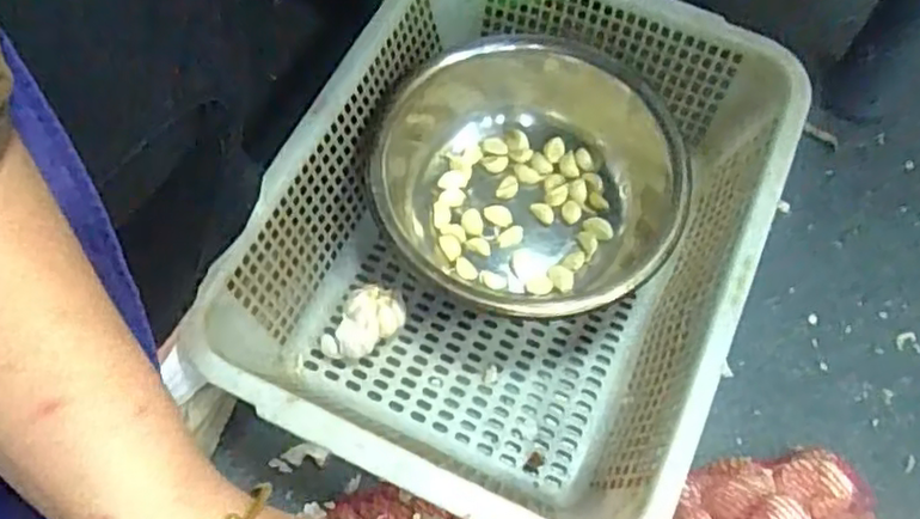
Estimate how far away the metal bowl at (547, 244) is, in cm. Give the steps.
Edges: (366, 175), (689, 175)
Physical size ≈ 29.7 cm
Apparent size = 689 − 366 = 323 px
Focal length ≈ 770 px
Depth = focal length × physical size / apparent size = 770 × 29.7 / 323 = 70.8 cm
